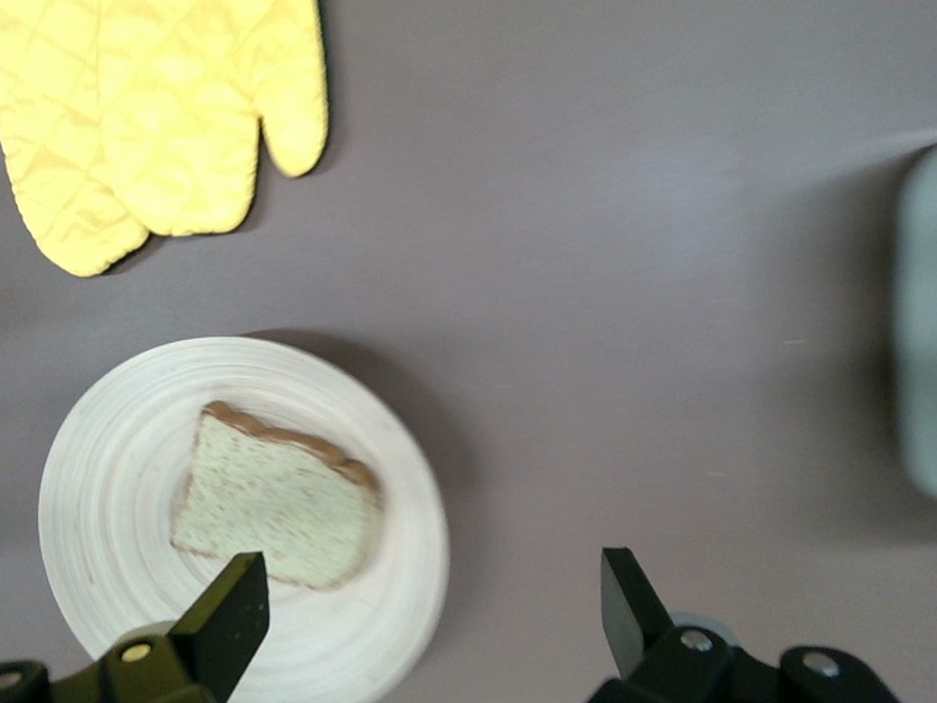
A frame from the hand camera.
Of the plate at (x=343, y=645) and the bread, the fingers are closer to the bread.
To bring the tool in line with the yellow oven mitt at (x=191, y=69), nudge it left.
For the fingers to point right at the yellow oven mitt at (x=191, y=69), the wrist-cam view says move up.
The fingertips would draw level with the yellow oven mitt at (x=191, y=69) after a forward move of 9.7 inches.
